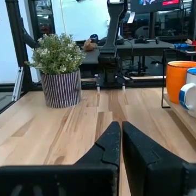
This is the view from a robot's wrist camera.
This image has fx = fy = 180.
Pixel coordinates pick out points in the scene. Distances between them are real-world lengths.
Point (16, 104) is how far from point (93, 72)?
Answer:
49.4 centimeters
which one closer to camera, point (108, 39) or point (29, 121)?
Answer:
point (29, 121)
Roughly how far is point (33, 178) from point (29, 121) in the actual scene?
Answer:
52.0 centimeters
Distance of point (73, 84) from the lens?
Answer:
58.3 centimeters
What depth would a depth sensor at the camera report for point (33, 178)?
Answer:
3.6 centimeters
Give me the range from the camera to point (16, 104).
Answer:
65.3 centimeters
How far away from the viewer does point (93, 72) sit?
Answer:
103.1 centimeters
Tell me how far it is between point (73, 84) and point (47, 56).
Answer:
12.0 centimeters
